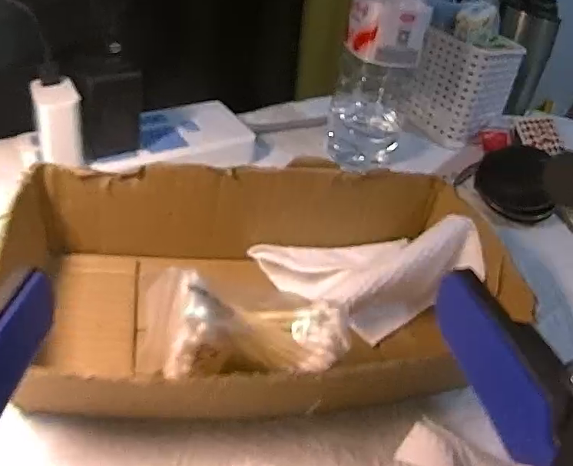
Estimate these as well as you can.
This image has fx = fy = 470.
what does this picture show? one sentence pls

A gripper with blue fingers is open over a shallow cardboard box containing a bag of cotton swabs and a white cloth or paper towel, on a cluttered table.

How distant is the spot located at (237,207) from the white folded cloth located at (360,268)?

Roughly 8.0 centimetres in a straight line.

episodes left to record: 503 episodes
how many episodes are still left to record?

503 episodes

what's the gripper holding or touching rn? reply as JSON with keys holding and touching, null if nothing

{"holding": null, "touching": null}

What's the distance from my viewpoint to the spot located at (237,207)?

Roughly 27.7 centimetres from the viewpoint.

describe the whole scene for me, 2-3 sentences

A shallow open cardboard box sits on a table with a white covering, holding a clear bag of cotton swabs and a crumpled white cloth or paper towel. Behind it are a clear plastic bottle, a white perforated basket, a blue and white box, and some black and white items. Two blue gripper fingers come in from the left and right edges.

